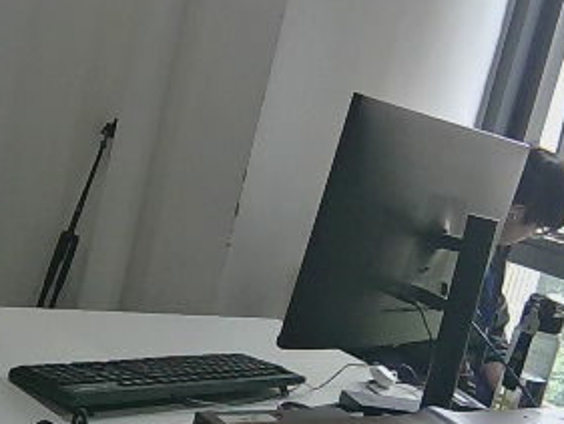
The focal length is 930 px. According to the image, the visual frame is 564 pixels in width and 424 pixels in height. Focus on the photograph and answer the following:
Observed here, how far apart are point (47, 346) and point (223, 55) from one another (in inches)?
56.00

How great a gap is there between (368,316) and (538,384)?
337 millimetres

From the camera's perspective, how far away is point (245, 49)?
2554 millimetres

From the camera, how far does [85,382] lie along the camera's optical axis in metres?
1.155

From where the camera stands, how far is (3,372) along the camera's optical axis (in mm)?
1189

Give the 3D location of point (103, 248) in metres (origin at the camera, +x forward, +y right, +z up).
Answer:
(2.766, -0.535, -0.108)

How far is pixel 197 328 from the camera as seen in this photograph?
5.483ft

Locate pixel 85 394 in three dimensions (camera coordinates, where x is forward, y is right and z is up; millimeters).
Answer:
(1121, -241, -224)

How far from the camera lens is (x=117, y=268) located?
2770mm

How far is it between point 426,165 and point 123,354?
0.531 m

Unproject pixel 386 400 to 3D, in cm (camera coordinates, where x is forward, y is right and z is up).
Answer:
(142.5, 15.8, -28.8)

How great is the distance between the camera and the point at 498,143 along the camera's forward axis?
1446 millimetres

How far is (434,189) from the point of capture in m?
1.313

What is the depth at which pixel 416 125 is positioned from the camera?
1.231m

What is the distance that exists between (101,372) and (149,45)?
64.96 inches

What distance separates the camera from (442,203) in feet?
4.393
